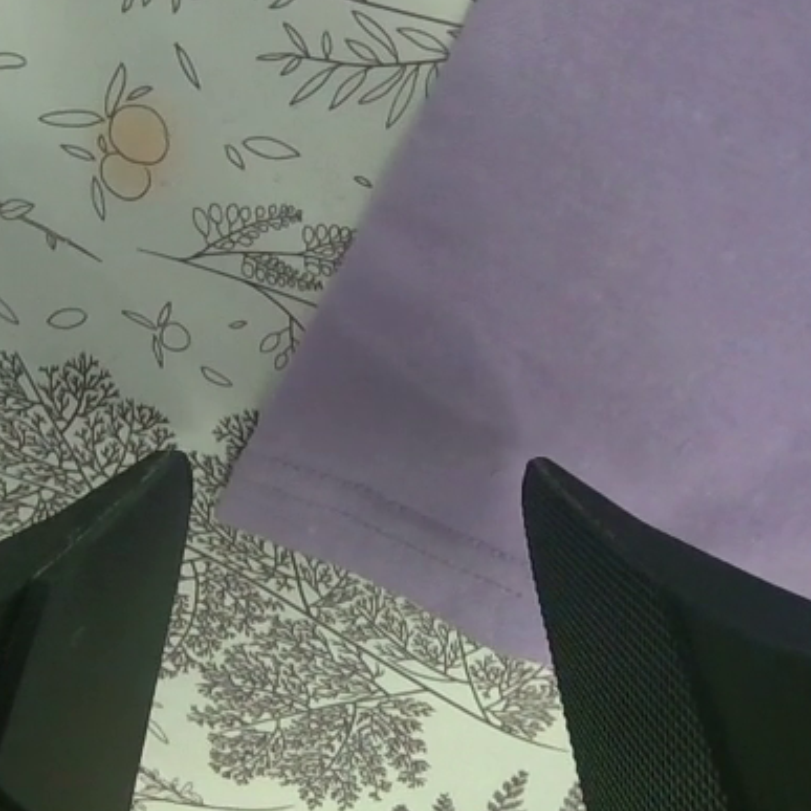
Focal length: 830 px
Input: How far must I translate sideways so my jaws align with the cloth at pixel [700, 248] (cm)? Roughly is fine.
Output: Right 6 cm
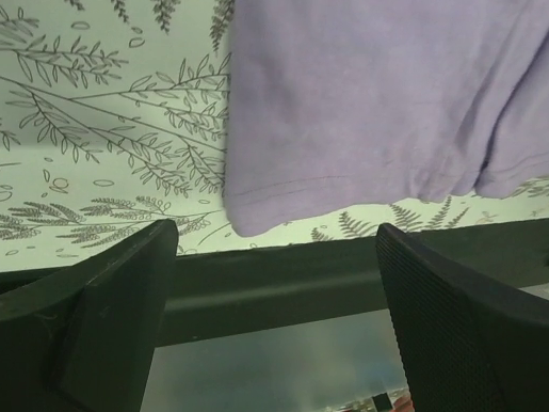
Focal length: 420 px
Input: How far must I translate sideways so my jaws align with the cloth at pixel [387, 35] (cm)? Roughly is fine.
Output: Right 4 cm
